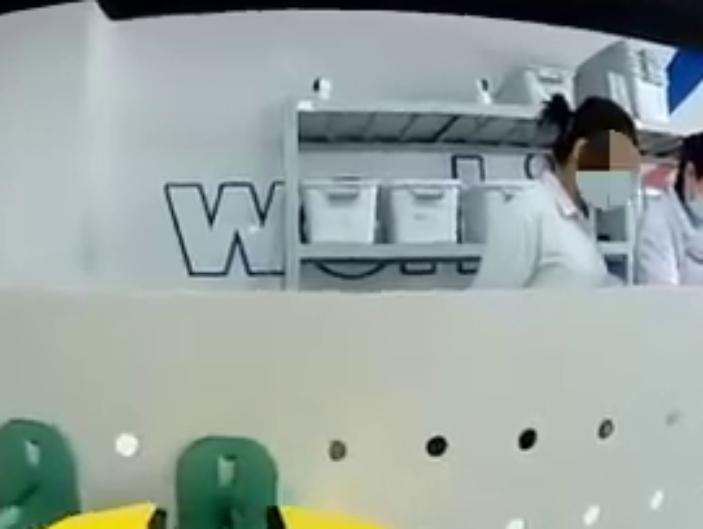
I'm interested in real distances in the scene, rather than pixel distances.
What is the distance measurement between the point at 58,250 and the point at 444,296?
2542 millimetres

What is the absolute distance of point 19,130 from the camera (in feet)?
7.453

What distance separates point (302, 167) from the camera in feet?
8.365

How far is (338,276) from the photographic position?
2.385m

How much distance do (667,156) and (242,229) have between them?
2344 millimetres

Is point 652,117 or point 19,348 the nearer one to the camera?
point 19,348

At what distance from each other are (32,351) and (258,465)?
64 mm

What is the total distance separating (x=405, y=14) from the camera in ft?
8.895

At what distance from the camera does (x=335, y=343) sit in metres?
0.131

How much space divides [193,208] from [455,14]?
1.786m

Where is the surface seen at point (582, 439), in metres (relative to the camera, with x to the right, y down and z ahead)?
(0.067, 0.047, 0.139)

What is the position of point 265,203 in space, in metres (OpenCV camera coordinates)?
(-0.403, -0.290, 2.585)

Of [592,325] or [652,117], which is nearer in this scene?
[592,325]

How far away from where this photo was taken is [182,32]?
2.579 metres

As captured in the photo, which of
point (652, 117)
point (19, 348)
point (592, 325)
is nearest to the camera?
point (19, 348)

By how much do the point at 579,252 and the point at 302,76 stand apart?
183.8cm

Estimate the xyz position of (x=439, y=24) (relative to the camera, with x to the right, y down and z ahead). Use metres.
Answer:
(0.527, -1.249, 2.722)

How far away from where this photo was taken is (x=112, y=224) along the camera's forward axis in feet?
8.146

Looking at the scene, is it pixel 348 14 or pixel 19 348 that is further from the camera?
pixel 348 14

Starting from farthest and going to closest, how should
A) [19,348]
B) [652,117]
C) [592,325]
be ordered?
[652,117]
[592,325]
[19,348]

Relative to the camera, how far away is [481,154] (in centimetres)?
274.2

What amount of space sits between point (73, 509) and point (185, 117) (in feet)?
8.724

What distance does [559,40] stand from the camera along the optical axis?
2799mm
